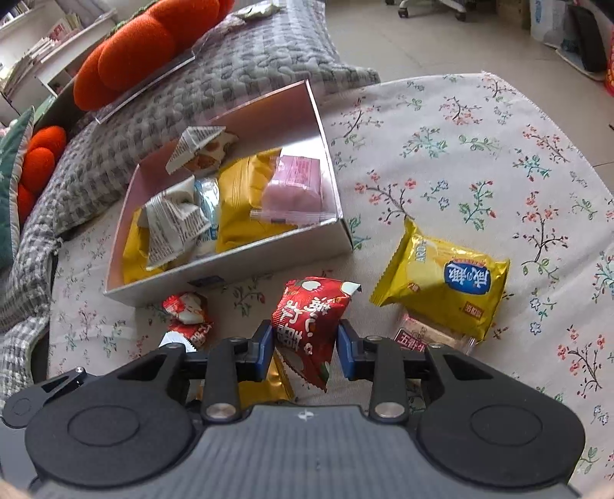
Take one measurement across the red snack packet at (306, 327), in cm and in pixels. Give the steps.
Physical span ≈ 4.8 cm
Opposite edges: (293, 369), (324, 277)
Span in pixels = √((324 - 293)² + (369 - 277)²) = 97 px
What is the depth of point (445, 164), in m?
0.225
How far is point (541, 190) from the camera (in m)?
0.184
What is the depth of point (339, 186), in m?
0.250
